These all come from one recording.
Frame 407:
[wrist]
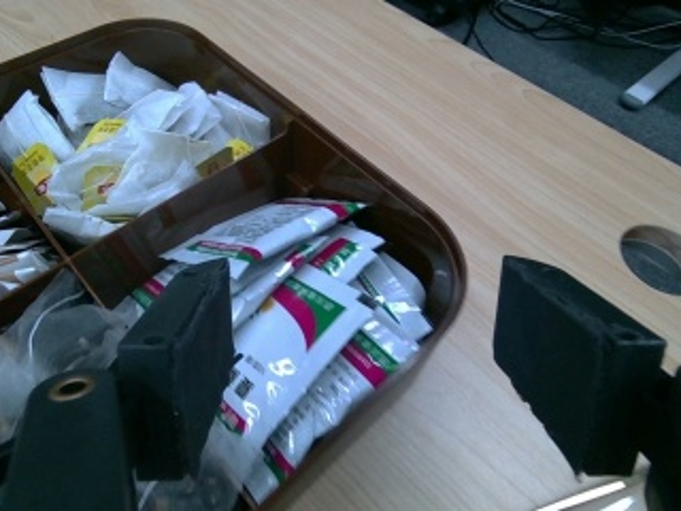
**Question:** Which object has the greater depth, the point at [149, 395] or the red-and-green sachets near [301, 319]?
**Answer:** red-and-green sachets near [301, 319]

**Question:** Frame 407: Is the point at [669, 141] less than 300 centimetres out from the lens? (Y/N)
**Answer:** Y

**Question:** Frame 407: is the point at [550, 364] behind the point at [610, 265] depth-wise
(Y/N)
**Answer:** N

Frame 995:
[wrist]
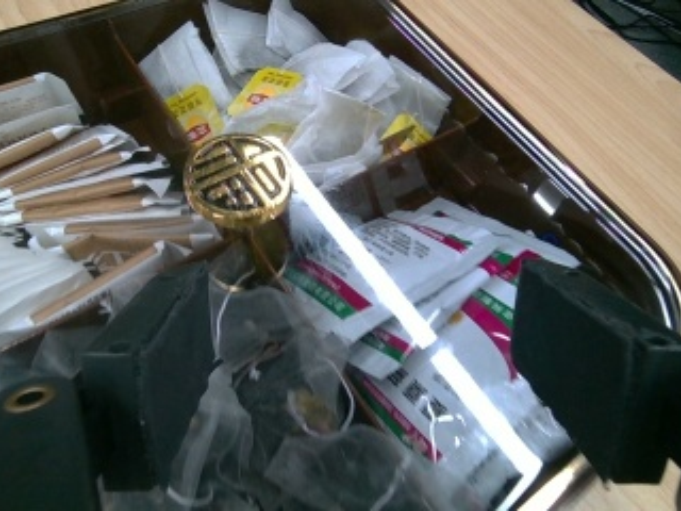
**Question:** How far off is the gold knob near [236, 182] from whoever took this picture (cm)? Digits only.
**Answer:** 13.7

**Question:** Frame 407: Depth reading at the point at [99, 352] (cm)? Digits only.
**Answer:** 16.3

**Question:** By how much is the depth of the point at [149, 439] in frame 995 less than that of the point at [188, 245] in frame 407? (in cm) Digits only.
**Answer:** 15.9

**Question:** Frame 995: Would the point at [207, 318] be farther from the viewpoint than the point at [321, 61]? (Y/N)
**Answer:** N

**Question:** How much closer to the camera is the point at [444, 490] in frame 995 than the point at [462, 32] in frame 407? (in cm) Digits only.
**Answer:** 137.4

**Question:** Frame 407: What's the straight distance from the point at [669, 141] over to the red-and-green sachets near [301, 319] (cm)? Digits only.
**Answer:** 147.8

